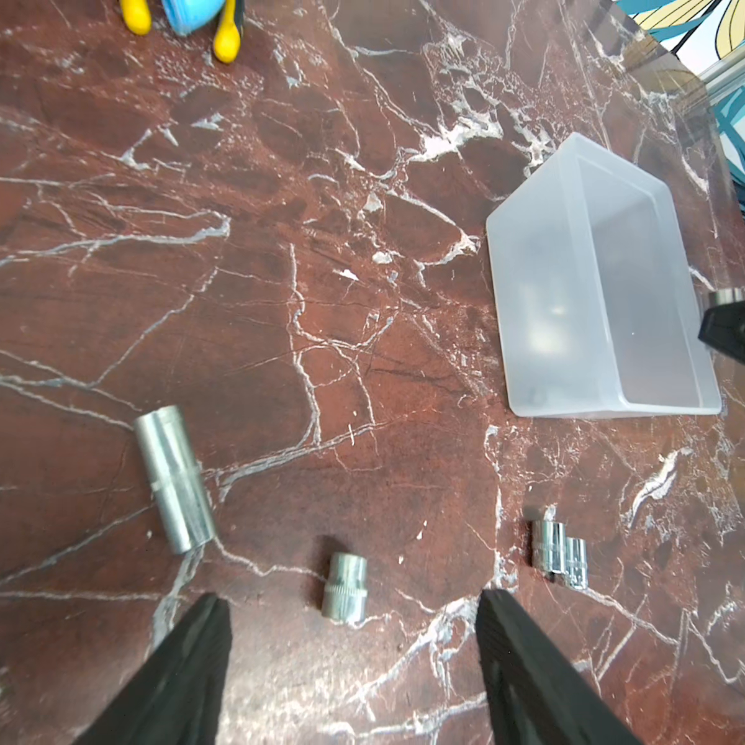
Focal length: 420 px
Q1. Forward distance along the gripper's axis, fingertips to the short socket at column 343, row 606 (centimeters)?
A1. The short socket at column 343, row 606 is 4.7 cm ahead.

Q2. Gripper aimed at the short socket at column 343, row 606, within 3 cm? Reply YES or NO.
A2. NO

